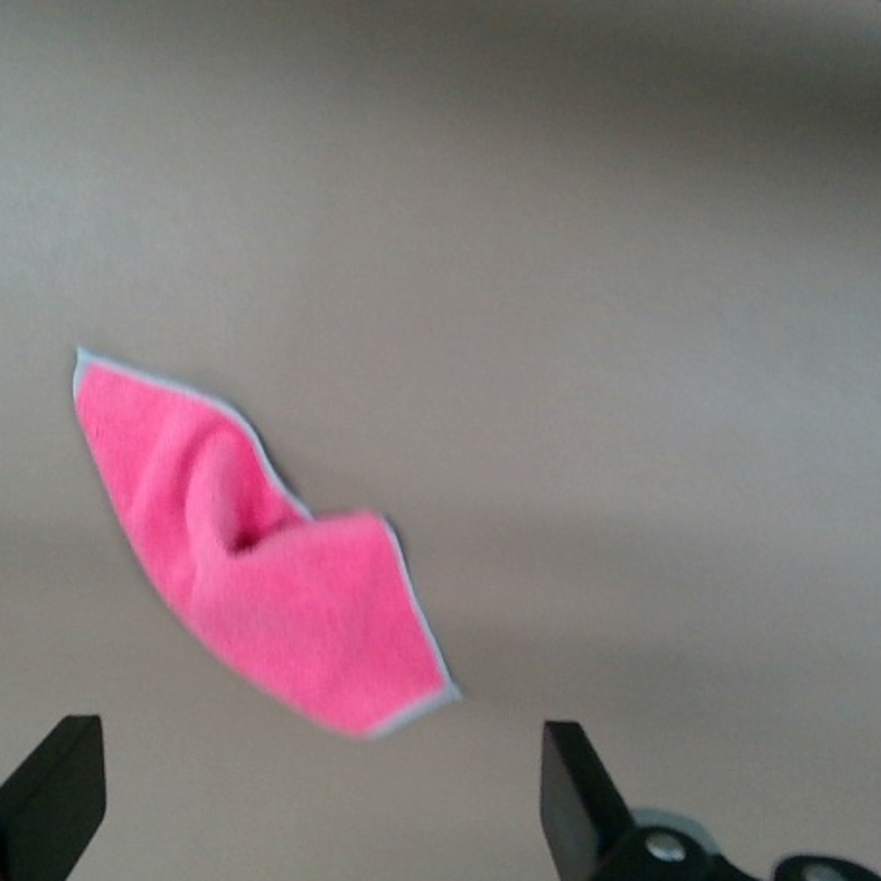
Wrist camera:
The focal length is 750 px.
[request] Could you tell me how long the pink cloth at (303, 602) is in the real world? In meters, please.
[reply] 0.271
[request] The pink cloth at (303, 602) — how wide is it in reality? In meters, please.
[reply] 0.100
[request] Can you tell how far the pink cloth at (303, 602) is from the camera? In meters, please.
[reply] 0.432
